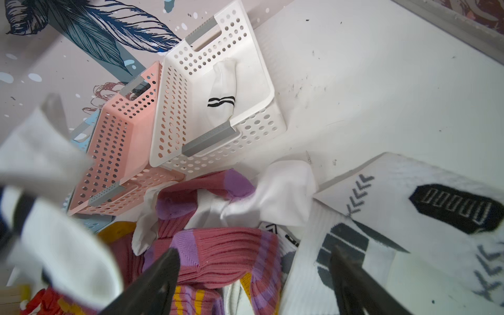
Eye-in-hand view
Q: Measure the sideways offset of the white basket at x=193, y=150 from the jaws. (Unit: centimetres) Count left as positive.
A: 8.4
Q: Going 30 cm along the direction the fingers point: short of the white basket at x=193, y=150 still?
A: no
